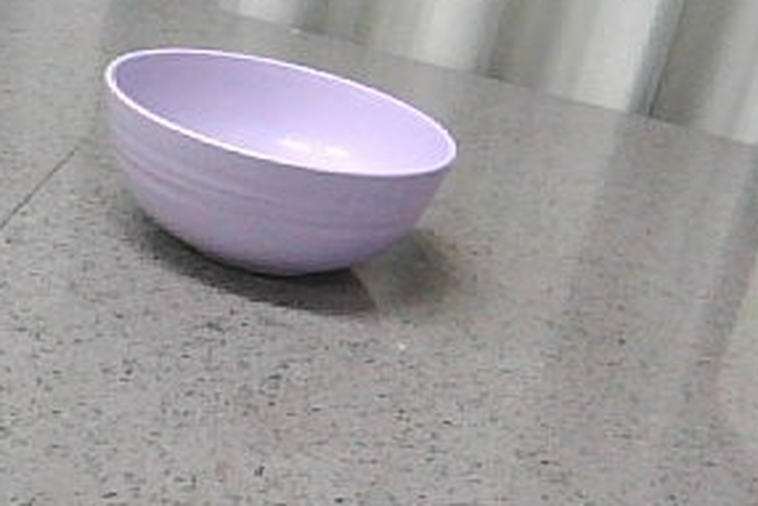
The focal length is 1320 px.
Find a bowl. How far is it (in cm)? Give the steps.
Pixel: (284, 168)
Endpoints: (109, 126), (425, 205)
Size in the image = sqrt((425 - 109)^2 + (205 - 126)^2) = 326 px
Real size ≈ 11.8 cm
Distance from the camera = focal length * real size / size in the image = 1320 * 11.8 / 326 = 47.8 cm
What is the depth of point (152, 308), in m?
0.456
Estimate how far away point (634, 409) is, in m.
0.482
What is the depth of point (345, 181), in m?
0.455
